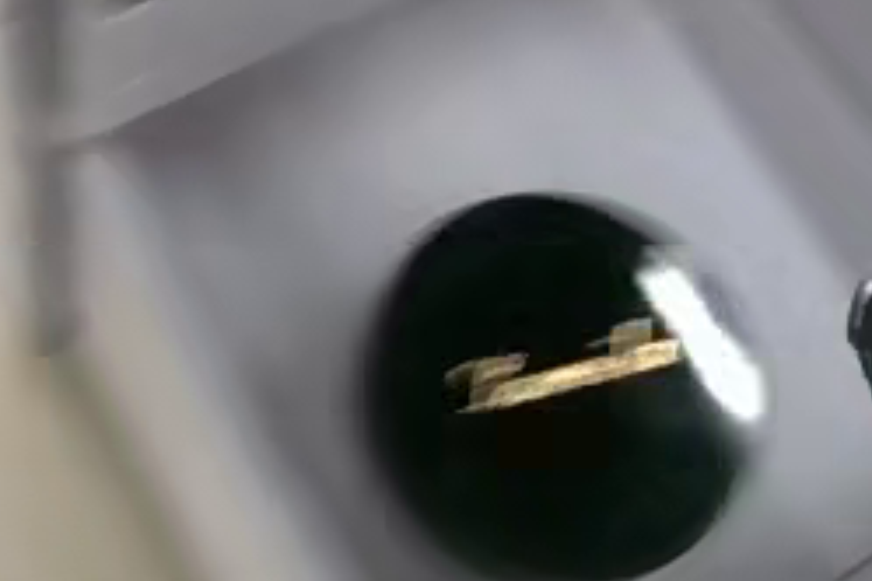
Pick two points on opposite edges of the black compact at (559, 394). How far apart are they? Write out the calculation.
Physical size ≈ 4.8 cm
Edges: (371, 331), (746, 457)
Size in the image = √((746 − 371)² + (457 − 331)²) = 396 px
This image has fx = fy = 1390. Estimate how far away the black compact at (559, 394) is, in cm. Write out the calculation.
Distance = focal length × physical size ÷ size in the image = 1390 × 4.8 ÷ 396 = 16.8 cm
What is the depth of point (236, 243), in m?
0.20
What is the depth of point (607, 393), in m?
0.17
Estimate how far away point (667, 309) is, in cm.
17.4
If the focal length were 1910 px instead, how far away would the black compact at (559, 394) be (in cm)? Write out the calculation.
Distance = focal length × physical size ÷ size in the image = 1910 × 4.8 ÷ 396 = 23.2 cm
